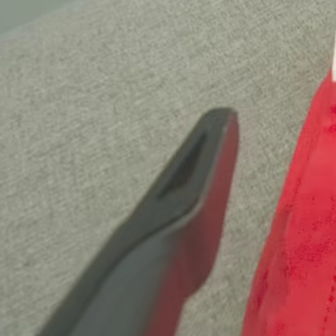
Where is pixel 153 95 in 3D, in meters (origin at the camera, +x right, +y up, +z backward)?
(-0.004, 0.024, -0.192)

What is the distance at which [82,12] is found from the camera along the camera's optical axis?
240 mm

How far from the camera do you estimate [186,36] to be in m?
0.204

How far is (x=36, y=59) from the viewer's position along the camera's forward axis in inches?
9.12

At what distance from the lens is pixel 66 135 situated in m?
0.197

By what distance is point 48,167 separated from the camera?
7.56 inches

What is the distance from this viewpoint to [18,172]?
196 mm

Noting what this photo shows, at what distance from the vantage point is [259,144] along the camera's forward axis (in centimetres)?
16.1

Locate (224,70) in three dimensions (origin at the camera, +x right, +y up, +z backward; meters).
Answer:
(0.018, 0.033, -0.186)

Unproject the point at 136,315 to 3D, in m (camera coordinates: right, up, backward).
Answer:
(-0.003, -0.018, -0.076)

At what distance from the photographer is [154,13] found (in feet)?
0.727

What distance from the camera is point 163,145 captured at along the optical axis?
0.577ft
